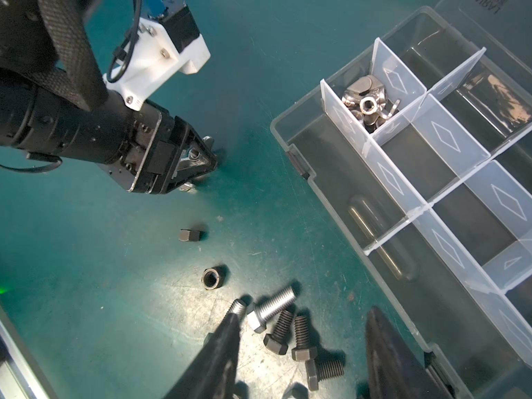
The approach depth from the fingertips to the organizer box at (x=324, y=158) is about 19.7 cm.
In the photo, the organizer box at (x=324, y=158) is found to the right of the gripper.
